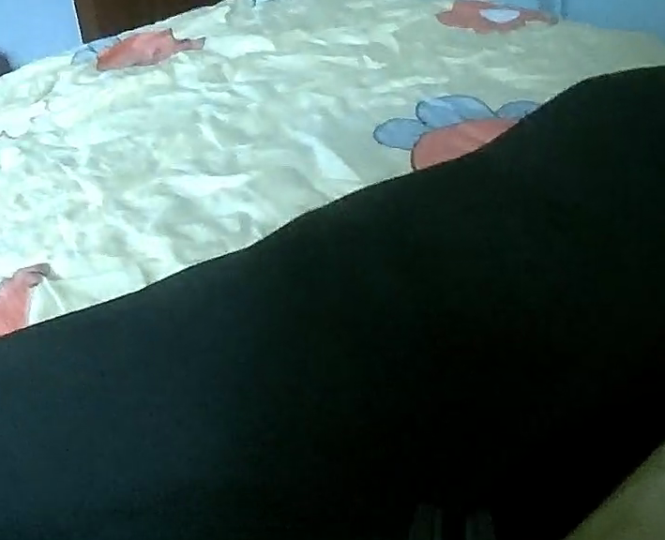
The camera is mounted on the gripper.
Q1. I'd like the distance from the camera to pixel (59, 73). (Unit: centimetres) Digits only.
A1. 63.0

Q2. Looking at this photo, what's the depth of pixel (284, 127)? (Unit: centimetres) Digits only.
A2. 40.4

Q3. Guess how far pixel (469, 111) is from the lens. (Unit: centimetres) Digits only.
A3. 38.4

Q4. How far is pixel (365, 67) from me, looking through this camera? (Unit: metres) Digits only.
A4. 0.470

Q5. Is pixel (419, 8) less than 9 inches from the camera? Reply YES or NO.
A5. NO.

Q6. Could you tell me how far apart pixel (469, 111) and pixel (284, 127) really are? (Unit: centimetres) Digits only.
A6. 10.6

